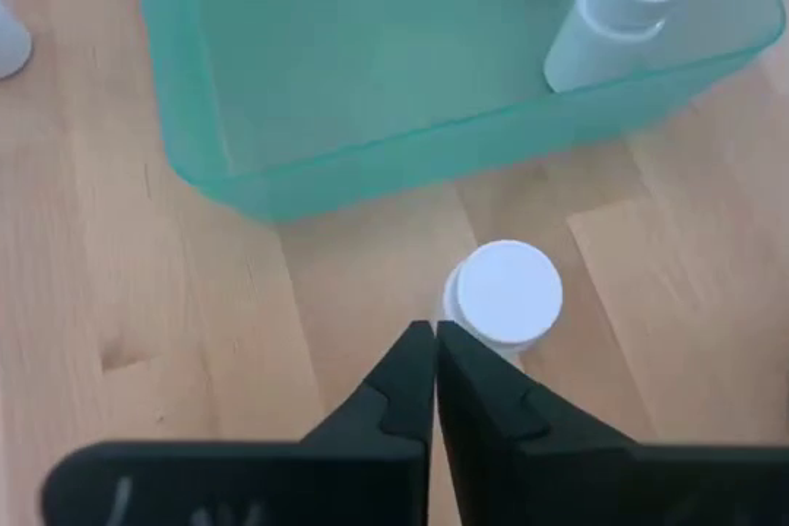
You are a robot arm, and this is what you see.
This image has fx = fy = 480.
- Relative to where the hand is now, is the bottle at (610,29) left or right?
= right
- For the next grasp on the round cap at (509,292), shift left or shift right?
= right
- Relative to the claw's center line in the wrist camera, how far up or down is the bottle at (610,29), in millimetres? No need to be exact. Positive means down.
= -79
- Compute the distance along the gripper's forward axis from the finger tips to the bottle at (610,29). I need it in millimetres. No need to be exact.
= 132
